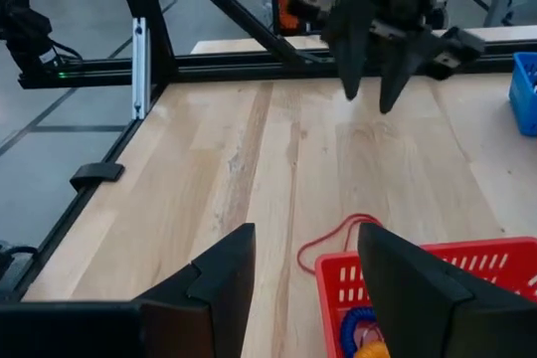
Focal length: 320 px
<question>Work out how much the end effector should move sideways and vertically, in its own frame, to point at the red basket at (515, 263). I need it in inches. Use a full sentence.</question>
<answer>The sideways and vertical offset from the gripper's axis to the red basket at (515, 263) is 6.1 in to the right and 3.0 in down.</answer>
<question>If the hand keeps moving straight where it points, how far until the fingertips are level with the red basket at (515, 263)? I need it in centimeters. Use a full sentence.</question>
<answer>Projected onto the approach axis, the distance from the fingertips to the red basket at (515, 263) comes to 9.1 cm.</answer>
